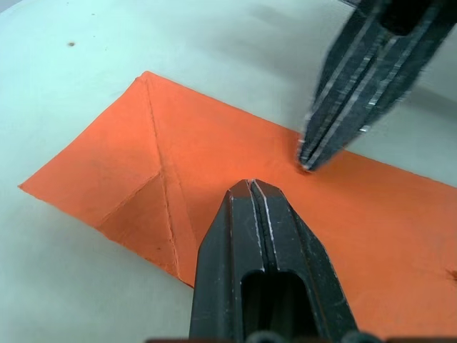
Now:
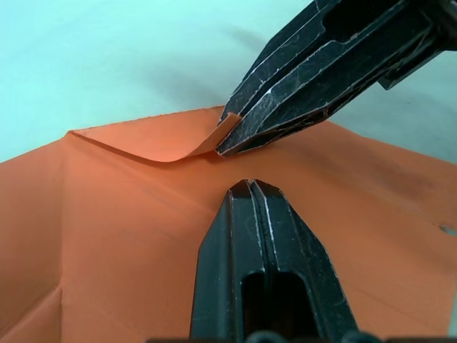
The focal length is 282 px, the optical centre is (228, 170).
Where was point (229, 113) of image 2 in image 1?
moved
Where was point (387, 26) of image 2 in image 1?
moved
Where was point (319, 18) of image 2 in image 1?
moved
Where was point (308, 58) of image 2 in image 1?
moved
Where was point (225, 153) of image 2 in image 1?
moved
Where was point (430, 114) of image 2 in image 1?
out of view
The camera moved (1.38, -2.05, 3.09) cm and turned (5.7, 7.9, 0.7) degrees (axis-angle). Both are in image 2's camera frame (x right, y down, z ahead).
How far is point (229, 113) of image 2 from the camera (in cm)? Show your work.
In image 1: it moved, so can't triangulate
Depth by eye ≈ 10.1 cm
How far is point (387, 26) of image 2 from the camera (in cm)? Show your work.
In image 1: it moved, so can't triangulate
Depth by eye ≈ 7.8 cm
